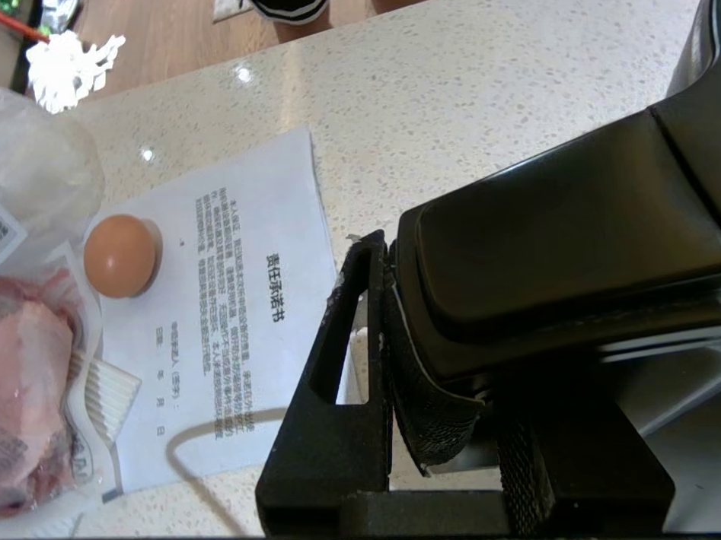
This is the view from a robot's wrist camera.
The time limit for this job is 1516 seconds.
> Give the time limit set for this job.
1516 seconds
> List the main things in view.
A black gripper, a brown egg, a printed sheet of paper with Chinese text, and plastic-wrapped pink raw meat are on or above a speckled counter, with a white stringy bundle beyond it.
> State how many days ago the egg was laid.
Can't tell from the photo.
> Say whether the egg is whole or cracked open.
It looks whole.
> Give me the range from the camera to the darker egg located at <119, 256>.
0.336 m
